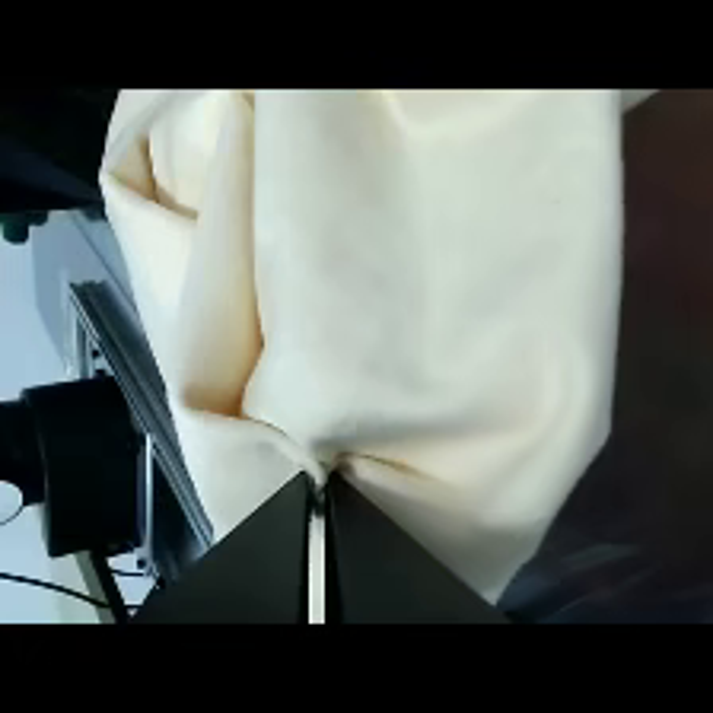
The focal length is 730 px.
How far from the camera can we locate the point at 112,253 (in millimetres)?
660

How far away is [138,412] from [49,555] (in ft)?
0.485

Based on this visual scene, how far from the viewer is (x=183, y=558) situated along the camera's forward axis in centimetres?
57.2

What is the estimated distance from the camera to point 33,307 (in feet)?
3.655

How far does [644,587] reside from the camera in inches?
8.89

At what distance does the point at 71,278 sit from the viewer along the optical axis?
0.846 m

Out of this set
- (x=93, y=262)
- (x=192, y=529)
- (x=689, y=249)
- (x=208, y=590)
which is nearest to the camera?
(x=208, y=590)

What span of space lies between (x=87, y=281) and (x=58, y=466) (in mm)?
276

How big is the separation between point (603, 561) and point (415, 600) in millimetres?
130

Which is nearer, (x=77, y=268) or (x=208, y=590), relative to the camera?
(x=208, y=590)

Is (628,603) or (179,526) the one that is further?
(179,526)

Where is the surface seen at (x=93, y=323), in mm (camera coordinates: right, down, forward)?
(-204, -69, 692)

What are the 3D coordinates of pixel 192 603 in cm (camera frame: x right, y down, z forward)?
(-2.0, 3.6, 12.8)

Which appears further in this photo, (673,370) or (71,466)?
(71,466)

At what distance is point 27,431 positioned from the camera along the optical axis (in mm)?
571

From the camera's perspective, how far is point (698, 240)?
190mm

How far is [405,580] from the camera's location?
0.138 metres

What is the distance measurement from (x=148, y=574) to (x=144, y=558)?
0.015m

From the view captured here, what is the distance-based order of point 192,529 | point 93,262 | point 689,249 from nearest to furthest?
point 689,249 → point 192,529 → point 93,262

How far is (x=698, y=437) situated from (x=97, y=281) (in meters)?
0.645

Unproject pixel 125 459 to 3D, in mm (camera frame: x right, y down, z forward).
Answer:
(-149, 52, 590)

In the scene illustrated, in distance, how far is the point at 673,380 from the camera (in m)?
0.204

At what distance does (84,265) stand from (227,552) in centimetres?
69.0
